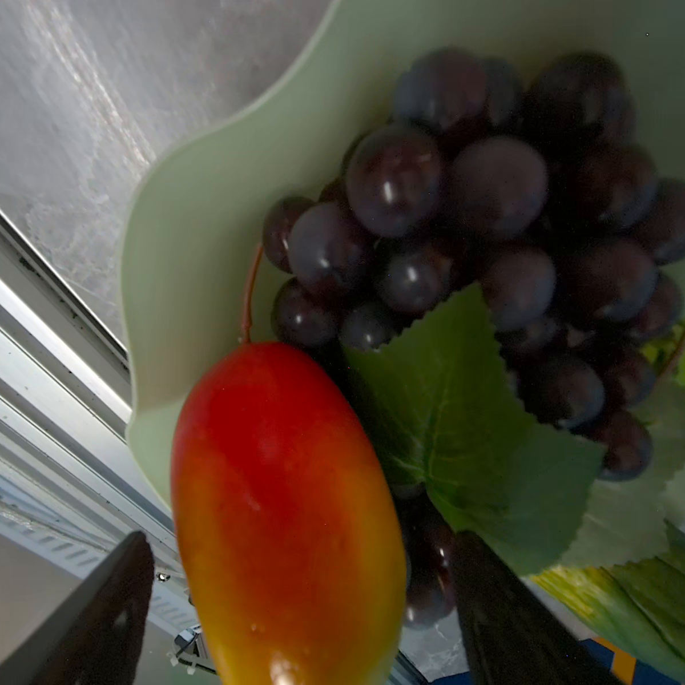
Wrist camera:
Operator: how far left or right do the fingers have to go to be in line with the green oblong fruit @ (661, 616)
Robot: I'd say 12.1cm to the right.
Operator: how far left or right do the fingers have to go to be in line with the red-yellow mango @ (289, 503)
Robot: I'd say 0.4cm to the left.
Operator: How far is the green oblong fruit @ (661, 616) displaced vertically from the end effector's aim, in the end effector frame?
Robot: Should be 5.2cm down.
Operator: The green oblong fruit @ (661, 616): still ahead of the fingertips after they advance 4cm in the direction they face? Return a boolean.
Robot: false
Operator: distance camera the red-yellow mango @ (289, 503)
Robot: I'd estimate 7.5cm.
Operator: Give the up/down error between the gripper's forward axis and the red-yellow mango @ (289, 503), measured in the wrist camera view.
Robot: Looks like 2.7cm up.
